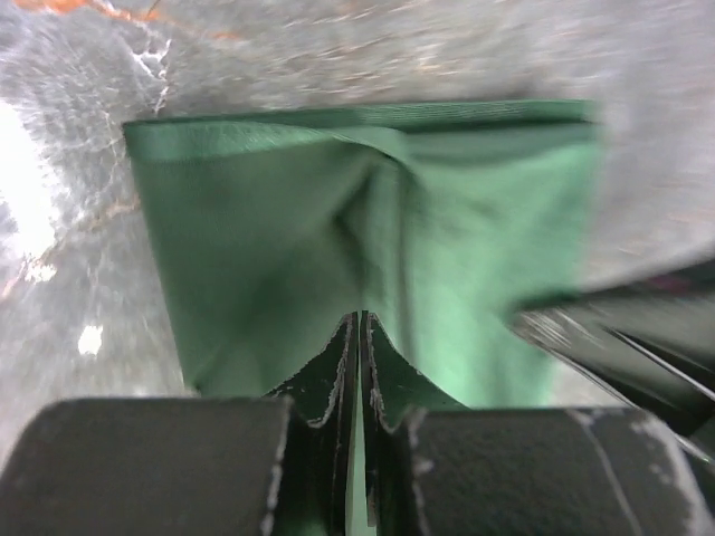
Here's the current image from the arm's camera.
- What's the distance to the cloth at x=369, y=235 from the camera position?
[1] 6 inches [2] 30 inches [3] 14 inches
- [1]
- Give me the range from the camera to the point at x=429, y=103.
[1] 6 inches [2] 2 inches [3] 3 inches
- [1]
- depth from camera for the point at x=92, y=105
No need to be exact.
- 4 inches.
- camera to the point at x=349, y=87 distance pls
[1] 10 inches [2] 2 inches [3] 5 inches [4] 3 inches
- [3]
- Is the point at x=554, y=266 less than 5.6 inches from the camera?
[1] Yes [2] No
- [2]
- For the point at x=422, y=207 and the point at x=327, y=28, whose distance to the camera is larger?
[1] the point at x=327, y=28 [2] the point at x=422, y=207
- [2]
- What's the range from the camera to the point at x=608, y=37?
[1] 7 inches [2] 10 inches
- [1]
